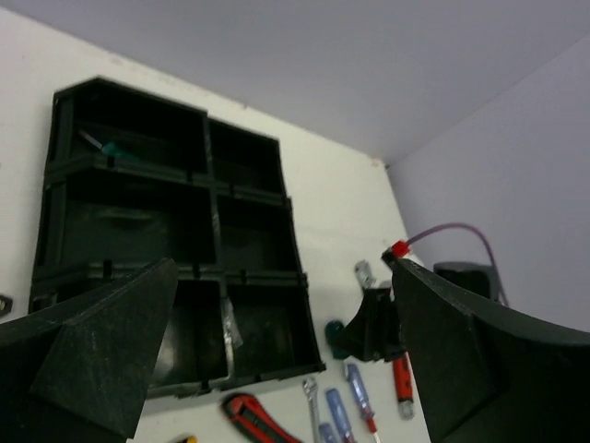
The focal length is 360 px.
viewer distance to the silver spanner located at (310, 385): 0.51 m
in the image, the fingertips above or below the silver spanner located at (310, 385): Above
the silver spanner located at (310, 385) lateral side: Right
